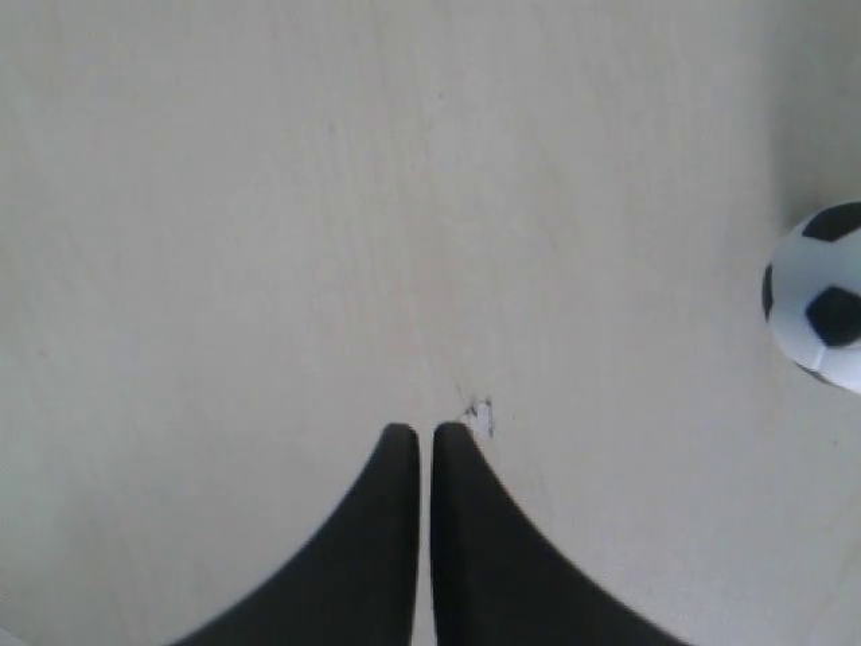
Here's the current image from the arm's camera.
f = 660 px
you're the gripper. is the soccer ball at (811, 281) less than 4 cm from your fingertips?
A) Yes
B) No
B)
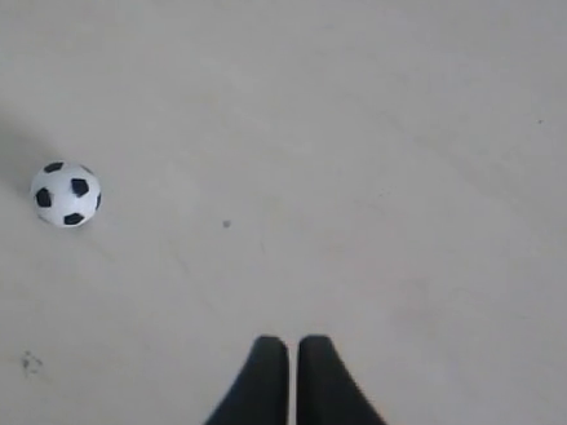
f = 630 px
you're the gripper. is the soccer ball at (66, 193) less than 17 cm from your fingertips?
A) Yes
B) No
B)
